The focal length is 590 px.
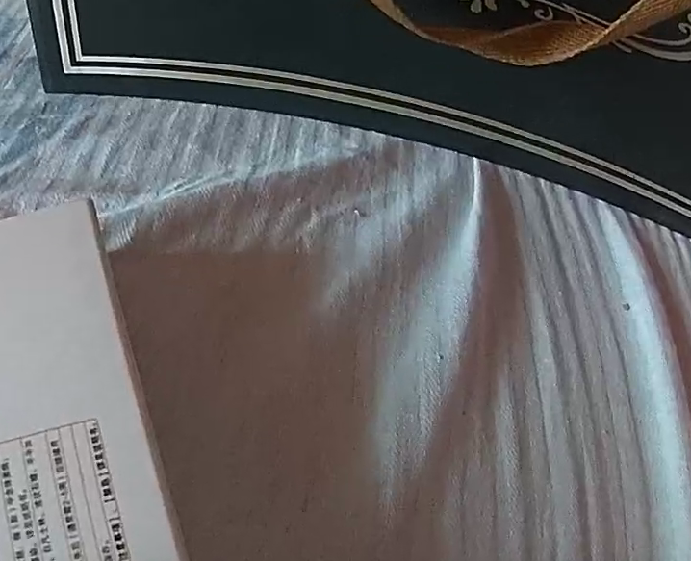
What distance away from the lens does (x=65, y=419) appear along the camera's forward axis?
3.71 inches

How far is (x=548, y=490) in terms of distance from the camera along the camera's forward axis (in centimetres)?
13.1

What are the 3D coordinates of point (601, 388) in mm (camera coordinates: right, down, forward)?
(74, 26, 155)

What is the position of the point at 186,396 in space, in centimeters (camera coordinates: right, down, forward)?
(-3.5, 2.5, 12.5)

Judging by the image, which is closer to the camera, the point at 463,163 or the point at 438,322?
the point at 438,322

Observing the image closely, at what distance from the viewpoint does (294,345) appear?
0.458 feet

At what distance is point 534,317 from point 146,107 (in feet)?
0.455

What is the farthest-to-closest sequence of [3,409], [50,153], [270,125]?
[270,125], [50,153], [3,409]

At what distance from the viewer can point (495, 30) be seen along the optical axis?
163 mm

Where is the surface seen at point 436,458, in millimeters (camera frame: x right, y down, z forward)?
(22, 39, 130)

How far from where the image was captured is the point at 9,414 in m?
0.092

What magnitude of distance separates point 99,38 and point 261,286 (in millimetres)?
102

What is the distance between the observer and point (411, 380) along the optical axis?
0.141 m

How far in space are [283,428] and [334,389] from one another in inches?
0.63

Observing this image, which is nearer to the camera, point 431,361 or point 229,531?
point 229,531

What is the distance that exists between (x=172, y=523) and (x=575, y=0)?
17.2 cm

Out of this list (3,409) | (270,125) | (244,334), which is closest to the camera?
(3,409)

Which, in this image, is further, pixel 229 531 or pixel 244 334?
pixel 244 334

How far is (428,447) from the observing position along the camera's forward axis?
0.429ft

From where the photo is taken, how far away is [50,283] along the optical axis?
111mm

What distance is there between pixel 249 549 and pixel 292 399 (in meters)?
0.036

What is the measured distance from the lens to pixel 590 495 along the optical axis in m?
0.133

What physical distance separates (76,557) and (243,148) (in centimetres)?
13.4
